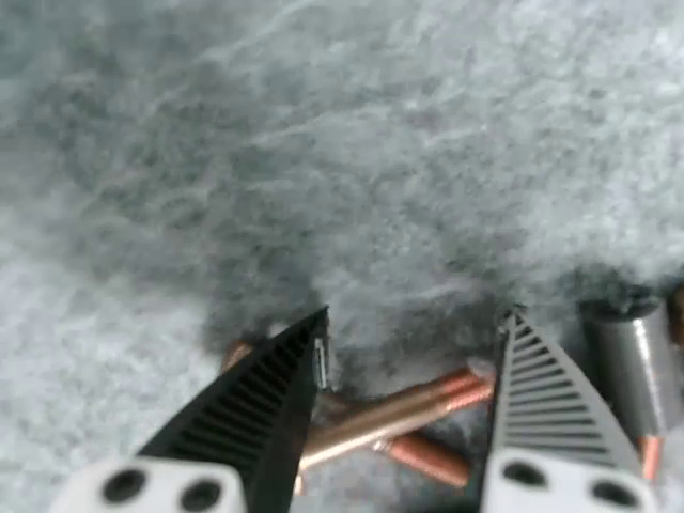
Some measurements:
<question>So how far away from us is the spot at pixel <215, 180> in this picture? In centimeters, please. Round it. Format: JSON</question>
<answer>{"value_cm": 11}</answer>
<question>How far back is the spot at pixel <483, 263> relative to the spot at pixel <562, 437>, as seen by the camera? In centimeters, please. Round it. Format: JSON</question>
<answer>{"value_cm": 4}</answer>
<question>what depth is the spot at pixel <239, 246> at
In centimeters, please. Round it. Format: JSON</question>
<answer>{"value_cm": 11}</answer>
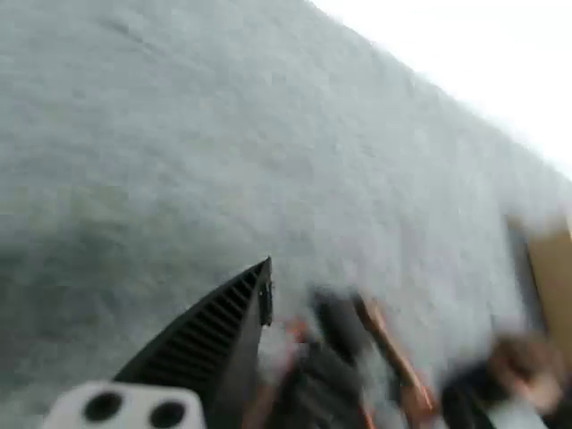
<question>So how far away from us is the spot at pixel <384, 203> in this picture? In centimeters, please. Round it. Format: JSON</question>
<answer>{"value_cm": 29}</answer>
<question>what depth is the spot at pixel <225, 401> at
In centimeters, please. Round it. Format: JSON</question>
<answer>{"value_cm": 9}</answer>
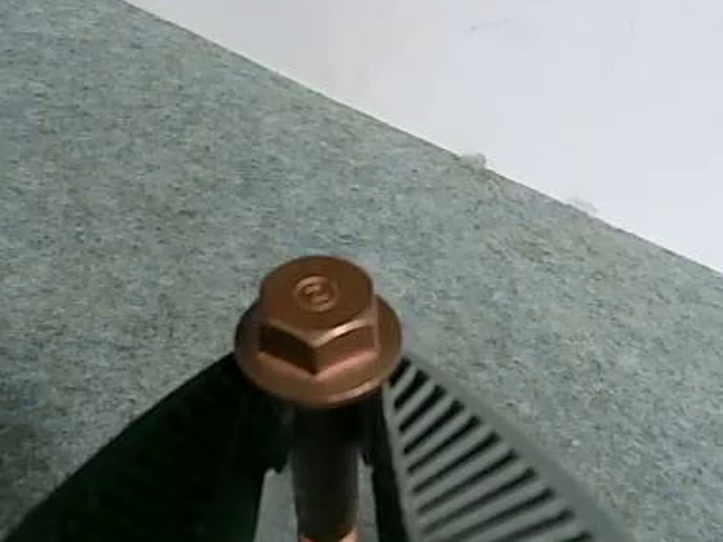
<question>So how far away from us is the spot at pixel <605, 457> in this picture? In centimeters, please. Round it. Format: JSON</question>
<answer>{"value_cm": 32}</answer>
<question>what depth is the spot at pixel <260, 382> at
In centimeters, please. Round it. Format: JSON</question>
<answer>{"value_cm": 11}</answer>
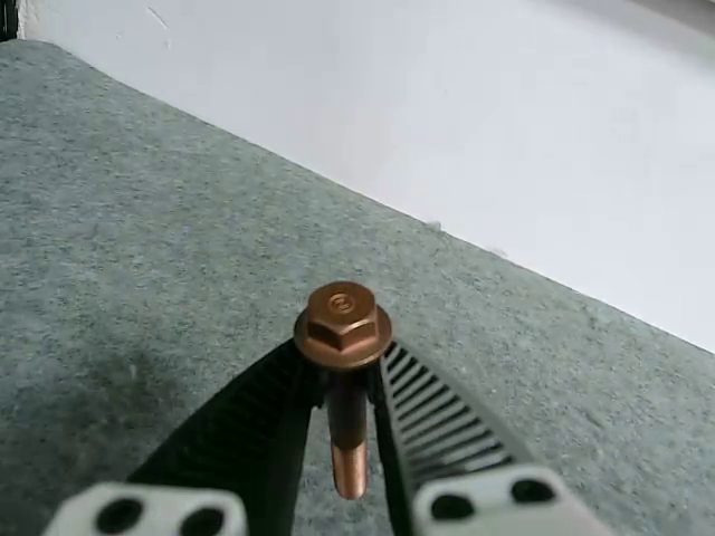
<question>So how far away from us is the spot at pixel <261, 446> in this picture? In centimeters, please. Round it. Format: JSON</question>
<answer>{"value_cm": 9}</answer>
<question>what depth is the spot at pixel <167, 112> at
In centimeters, please. Round it. Format: JSON</question>
<answer>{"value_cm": 47}</answer>
